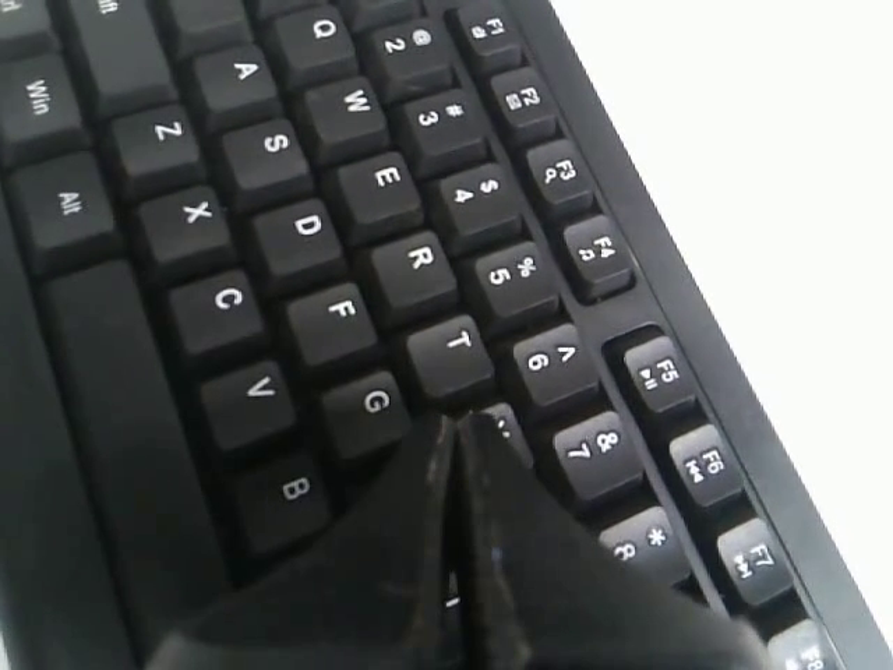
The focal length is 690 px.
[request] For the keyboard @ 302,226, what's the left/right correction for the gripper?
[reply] 30 mm left
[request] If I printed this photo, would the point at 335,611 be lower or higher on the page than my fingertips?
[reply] lower
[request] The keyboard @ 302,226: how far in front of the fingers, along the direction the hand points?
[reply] 32 mm
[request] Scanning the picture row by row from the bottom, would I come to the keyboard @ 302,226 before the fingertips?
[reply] no
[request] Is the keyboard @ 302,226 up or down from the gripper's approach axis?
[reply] up
